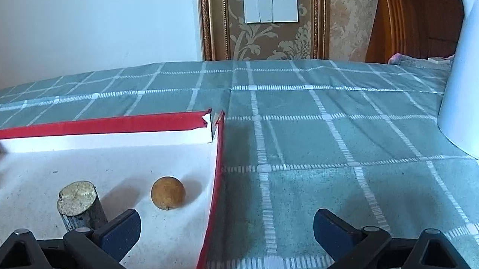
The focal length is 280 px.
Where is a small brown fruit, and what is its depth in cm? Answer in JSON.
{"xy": [168, 192], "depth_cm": 20.2}
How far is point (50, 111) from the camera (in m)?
0.41
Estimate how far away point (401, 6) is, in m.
0.77
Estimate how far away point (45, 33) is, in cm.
69.8
